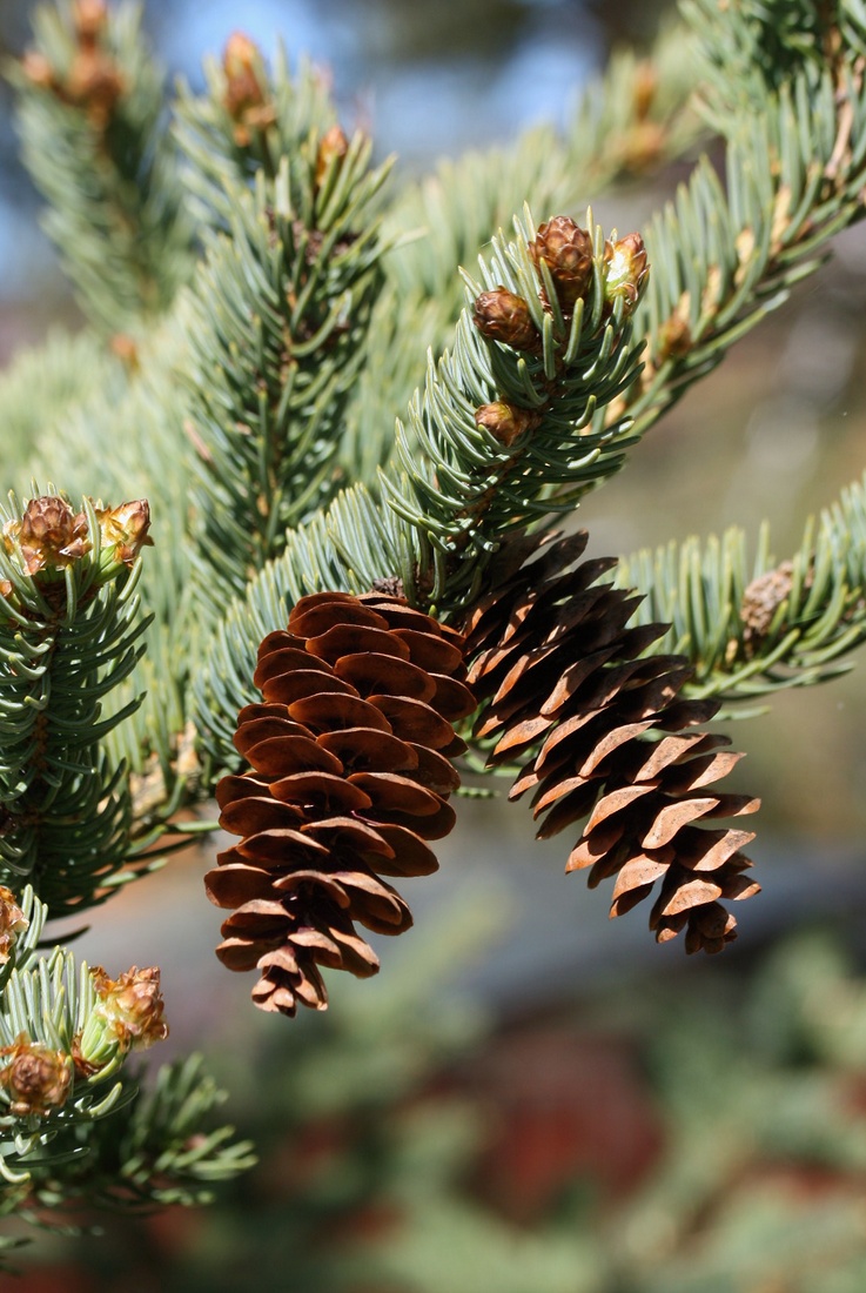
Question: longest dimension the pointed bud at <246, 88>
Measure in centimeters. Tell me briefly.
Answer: I'd say 1.6 cm.

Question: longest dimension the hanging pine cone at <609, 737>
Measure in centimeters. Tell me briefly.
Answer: I'd say 4.8 cm.

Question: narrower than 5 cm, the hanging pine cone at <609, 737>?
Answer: Yes

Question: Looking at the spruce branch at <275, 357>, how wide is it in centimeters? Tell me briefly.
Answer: Something like 2.3 cm.

